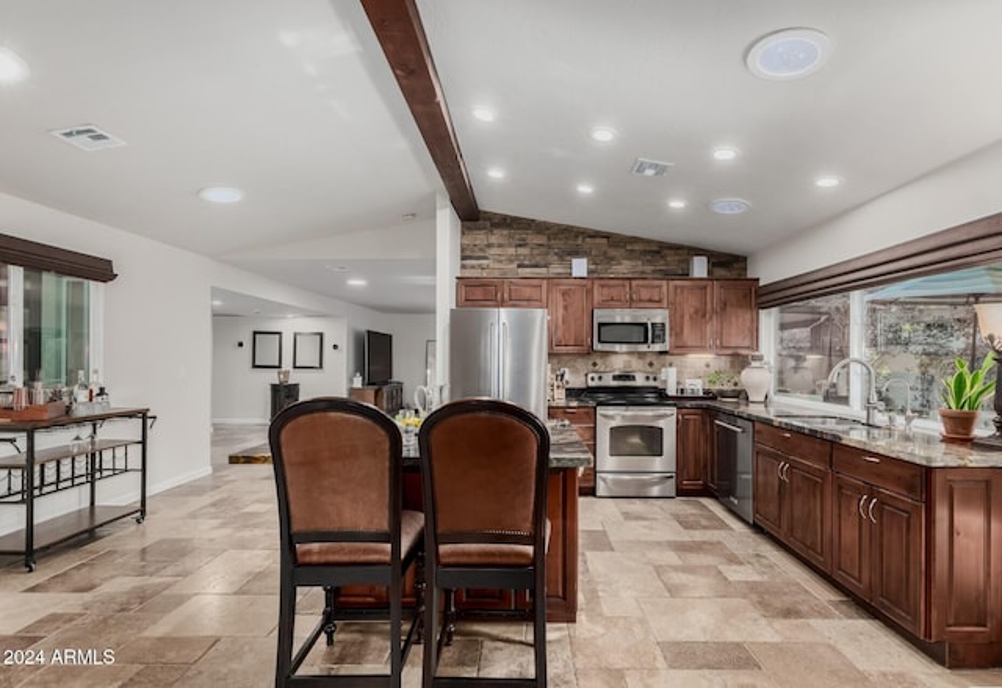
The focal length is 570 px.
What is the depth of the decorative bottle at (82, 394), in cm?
415.6
